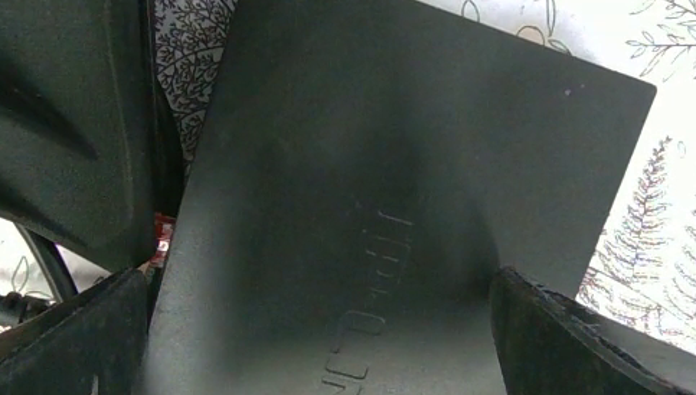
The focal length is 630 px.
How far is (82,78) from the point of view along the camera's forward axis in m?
0.112

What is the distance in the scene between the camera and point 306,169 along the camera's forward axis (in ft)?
0.468

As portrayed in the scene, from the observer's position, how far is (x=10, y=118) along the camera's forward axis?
111 millimetres

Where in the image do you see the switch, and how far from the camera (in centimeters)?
(384,242), 14.9 centimeters

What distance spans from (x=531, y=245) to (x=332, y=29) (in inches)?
2.77

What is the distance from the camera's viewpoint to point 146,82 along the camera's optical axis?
0.392 feet

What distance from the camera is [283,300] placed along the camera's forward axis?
148 millimetres

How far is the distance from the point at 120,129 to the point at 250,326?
0.057 m

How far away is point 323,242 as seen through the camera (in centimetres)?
14.7

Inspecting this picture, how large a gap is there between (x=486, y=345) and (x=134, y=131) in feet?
0.323

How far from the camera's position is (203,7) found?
15.7cm

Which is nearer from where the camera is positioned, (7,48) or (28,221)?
(7,48)

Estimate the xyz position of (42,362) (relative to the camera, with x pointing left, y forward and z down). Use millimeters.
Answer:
(46, 91, 25)

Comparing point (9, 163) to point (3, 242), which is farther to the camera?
point (3, 242)

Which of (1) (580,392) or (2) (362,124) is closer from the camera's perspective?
(1) (580,392)

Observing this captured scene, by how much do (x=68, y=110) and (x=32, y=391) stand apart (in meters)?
0.053

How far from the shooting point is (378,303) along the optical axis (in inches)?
5.96

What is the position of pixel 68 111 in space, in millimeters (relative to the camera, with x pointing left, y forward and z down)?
(53, 116, -16)
